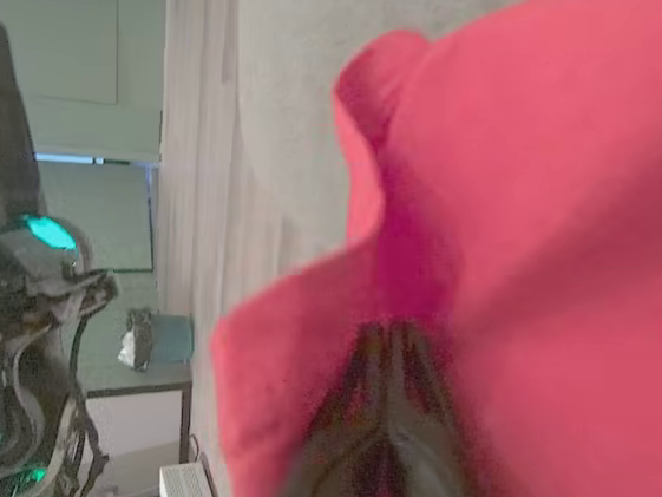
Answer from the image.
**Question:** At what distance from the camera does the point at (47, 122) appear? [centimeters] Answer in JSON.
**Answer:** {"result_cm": 238.3}

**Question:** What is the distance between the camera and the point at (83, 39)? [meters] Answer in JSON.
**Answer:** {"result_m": 2.353}

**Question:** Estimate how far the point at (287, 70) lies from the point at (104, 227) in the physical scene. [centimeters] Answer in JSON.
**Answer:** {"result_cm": 233.1}

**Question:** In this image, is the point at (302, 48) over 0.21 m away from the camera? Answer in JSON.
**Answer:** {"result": true}

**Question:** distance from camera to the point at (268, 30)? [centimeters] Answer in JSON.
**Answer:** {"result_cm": 36.2}

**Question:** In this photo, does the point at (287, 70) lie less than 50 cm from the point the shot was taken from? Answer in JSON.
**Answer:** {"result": true}

